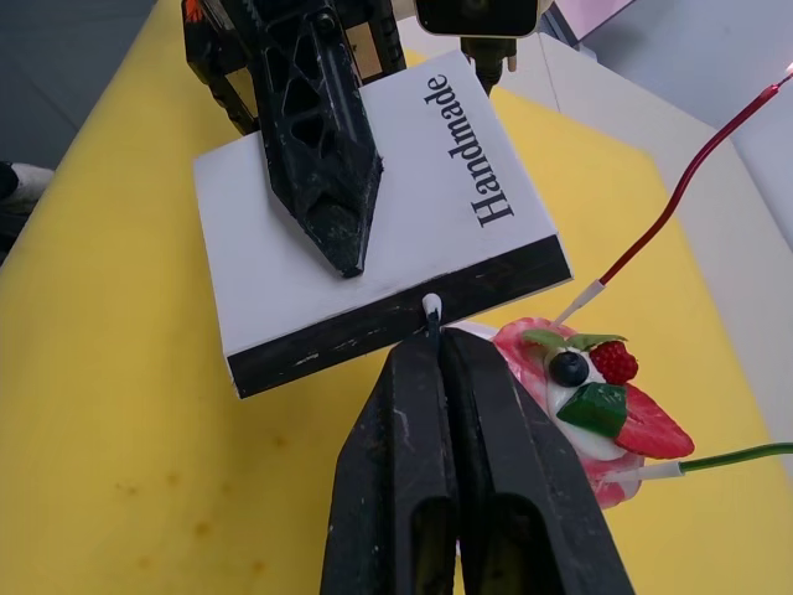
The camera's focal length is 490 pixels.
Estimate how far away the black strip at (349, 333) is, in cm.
11.2
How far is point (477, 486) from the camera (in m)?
0.06
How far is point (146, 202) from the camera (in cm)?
23.5
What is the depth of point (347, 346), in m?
0.11
